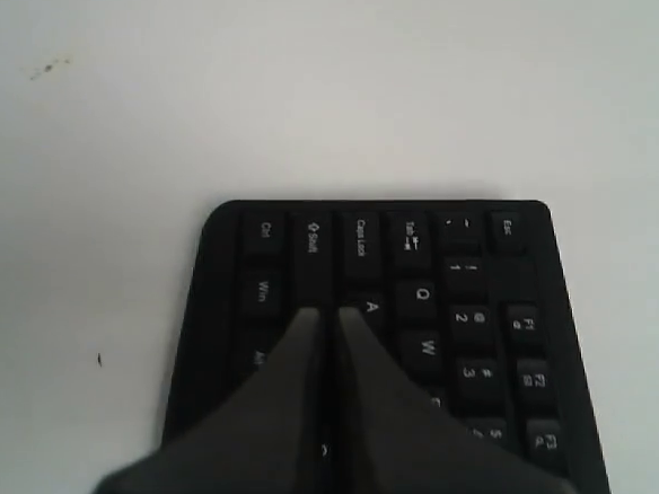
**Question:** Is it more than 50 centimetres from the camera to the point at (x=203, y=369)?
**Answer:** no

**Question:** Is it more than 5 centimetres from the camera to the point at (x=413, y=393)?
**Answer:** yes

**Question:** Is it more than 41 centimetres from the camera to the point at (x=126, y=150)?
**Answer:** no

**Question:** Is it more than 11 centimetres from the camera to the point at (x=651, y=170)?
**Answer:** yes

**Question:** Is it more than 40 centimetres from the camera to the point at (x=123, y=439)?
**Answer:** no

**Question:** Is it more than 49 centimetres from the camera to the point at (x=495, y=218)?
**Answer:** no

